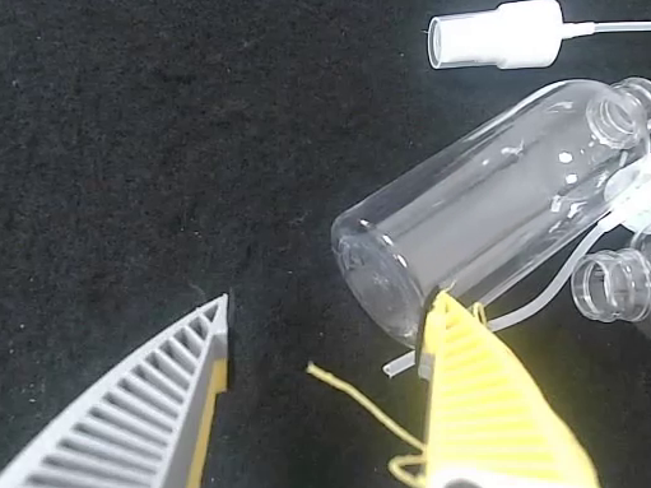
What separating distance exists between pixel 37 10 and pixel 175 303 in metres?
0.125

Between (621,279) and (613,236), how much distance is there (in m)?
0.041

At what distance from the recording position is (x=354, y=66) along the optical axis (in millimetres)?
210

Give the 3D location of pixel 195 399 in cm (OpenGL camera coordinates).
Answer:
(-2.2, -2.7, -10.0)

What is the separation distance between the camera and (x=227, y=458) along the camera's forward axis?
15.0 cm

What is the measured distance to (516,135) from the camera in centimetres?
16.1

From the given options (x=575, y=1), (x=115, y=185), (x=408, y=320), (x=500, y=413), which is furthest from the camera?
(x=575, y=1)

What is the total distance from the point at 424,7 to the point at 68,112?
0.138m

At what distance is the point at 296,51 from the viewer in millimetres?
210

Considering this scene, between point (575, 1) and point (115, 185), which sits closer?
point (115, 185)

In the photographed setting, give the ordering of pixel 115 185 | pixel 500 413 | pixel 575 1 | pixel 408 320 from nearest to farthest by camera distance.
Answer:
pixel 500 413
pixel 408 320
pixel 115 185
pixel 575 1

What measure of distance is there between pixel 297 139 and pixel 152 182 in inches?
1.96

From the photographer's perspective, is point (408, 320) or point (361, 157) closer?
point (408, 320)

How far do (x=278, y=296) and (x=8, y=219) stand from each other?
0.084 meters

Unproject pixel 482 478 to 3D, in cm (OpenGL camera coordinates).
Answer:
(2.1, -3.1, -7.9)

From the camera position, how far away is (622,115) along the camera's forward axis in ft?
0.552

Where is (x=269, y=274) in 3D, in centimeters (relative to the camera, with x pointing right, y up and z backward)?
(-1.7, -0.9, -17.2)

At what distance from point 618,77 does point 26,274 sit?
216 millimetres

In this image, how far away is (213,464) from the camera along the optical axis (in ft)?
0.489

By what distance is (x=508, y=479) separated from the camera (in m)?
0.079

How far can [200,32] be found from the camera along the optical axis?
0.684ft

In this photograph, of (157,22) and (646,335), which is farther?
(157,22)

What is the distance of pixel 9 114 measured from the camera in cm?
18.5
